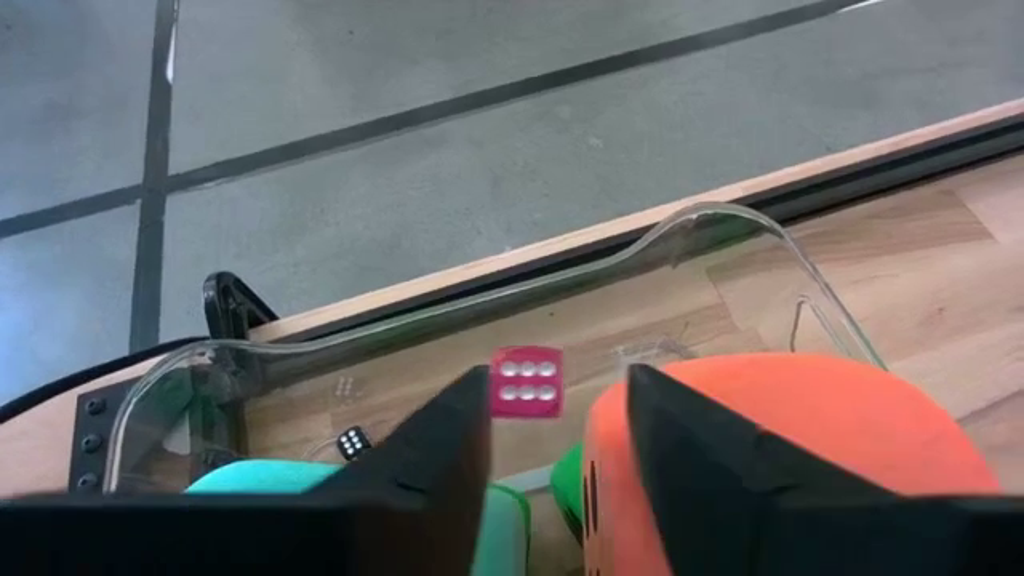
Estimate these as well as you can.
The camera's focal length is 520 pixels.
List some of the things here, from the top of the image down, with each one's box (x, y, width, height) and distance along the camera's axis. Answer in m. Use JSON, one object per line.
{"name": "clear plastic bin", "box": [104, 203, 779, 288], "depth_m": 0.306}
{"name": "black metal bracket", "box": [203, 272, 75, 67], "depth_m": 0.280}
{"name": "black metal bracket", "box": [67, 379, 69, 114], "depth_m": 0.262}

